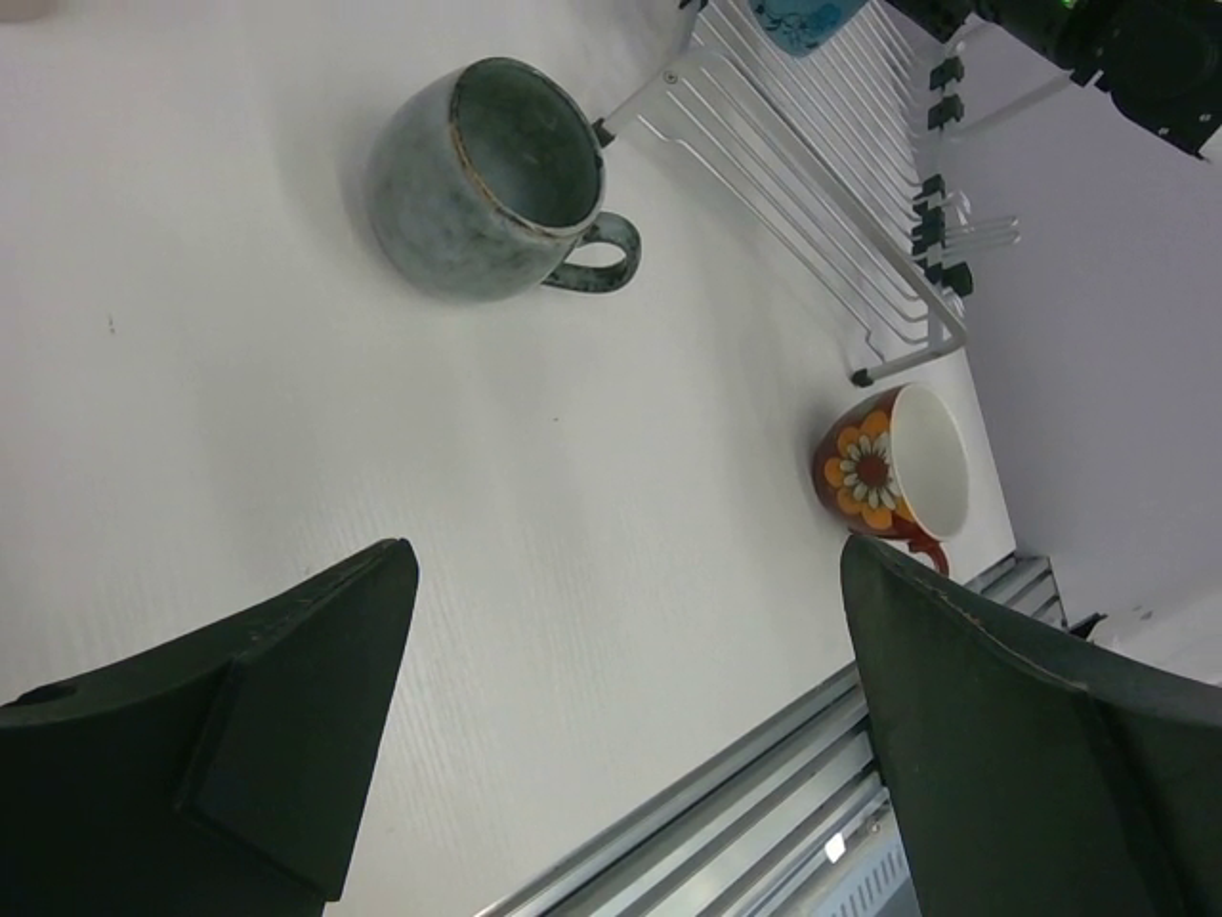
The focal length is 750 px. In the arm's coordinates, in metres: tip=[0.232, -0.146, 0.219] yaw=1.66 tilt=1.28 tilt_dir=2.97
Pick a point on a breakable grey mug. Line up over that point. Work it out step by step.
Breakable grey mug: at (503, 211)
Where the gripper would land: (300, 625)
Gap right in the image: about 0.029 m
Gap up in the image: about 0.157 m
Image right, in the arm's axes = (cos(yaw), sin(yaw)) = (cos(1.66), sin(1.66)) = (-0.089, 0.996)
Image up, in the arm's axes = (-sin(yaw), cos(yaw)) = (-0.996, -0.089)
Move = gap right * image right + gap up * image up = 0.029 * (-0.089, 0.996) + 0.157 * (-0.996, -0.089) = (-0.159, 0.015) m
Target = tip + move = (0.232, -0.146) + (-0.159, 0.015) = (0.073, -0.131) m
Distance to move = sqrt((-0.159)^2 + 0.015^2) = 0.160 m
Lined up already (within 0.02 m)? 0.160 >= 0.02, so no
